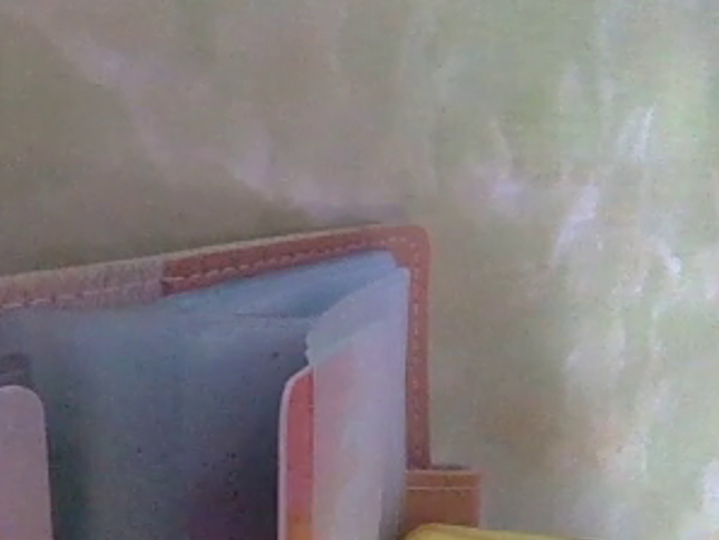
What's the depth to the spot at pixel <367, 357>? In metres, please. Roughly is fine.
0.11 m.

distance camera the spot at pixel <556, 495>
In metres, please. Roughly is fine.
0.20 m.

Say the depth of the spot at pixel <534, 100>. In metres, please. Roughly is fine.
0.18 m.

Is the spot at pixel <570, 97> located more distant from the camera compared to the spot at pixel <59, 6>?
Yes.

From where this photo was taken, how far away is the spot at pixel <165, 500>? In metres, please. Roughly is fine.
0.09 m.

